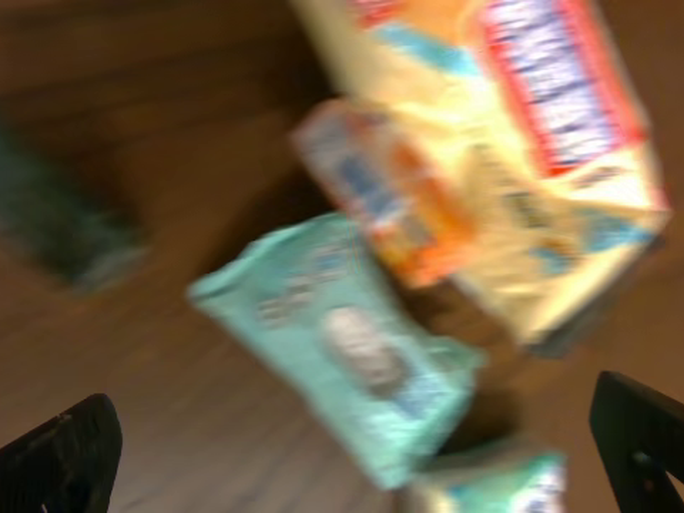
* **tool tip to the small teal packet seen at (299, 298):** 10 cm
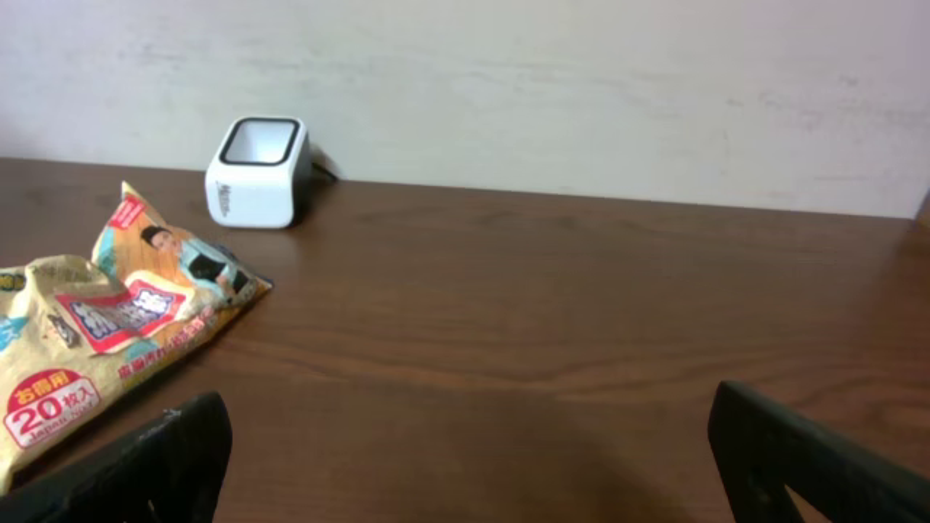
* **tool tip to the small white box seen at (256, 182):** 43 cm
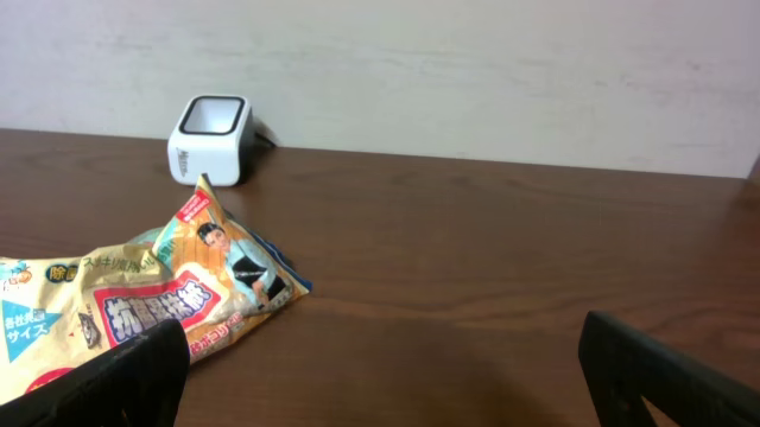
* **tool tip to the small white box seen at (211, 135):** 44 cm
